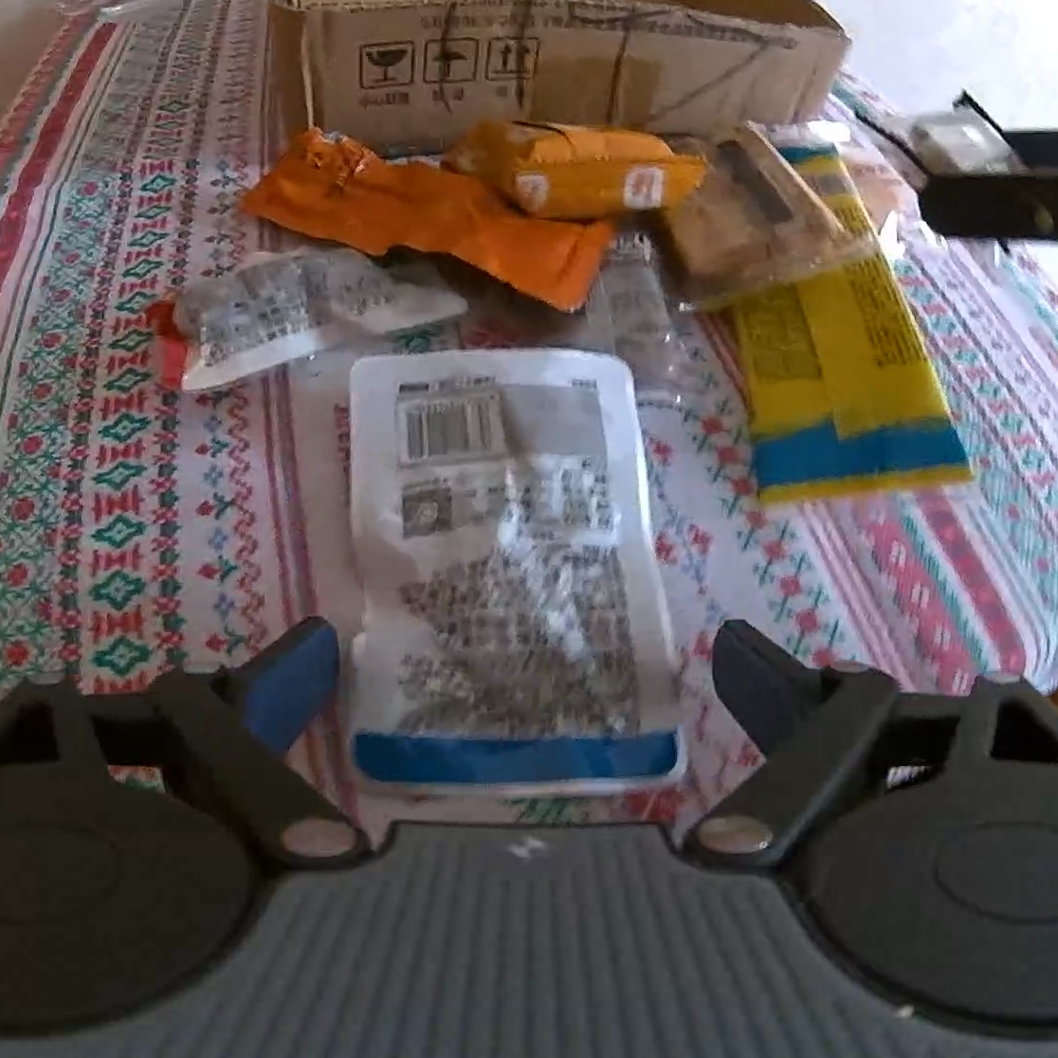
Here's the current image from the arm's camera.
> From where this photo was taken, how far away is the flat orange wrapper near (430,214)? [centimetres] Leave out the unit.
21.1
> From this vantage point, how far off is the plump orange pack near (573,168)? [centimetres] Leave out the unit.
20.7
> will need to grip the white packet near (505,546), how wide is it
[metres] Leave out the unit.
0.073
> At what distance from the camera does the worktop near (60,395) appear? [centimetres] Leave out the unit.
18.5
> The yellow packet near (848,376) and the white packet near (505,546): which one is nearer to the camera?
white packet
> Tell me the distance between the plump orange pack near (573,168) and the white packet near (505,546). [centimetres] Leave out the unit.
12.0
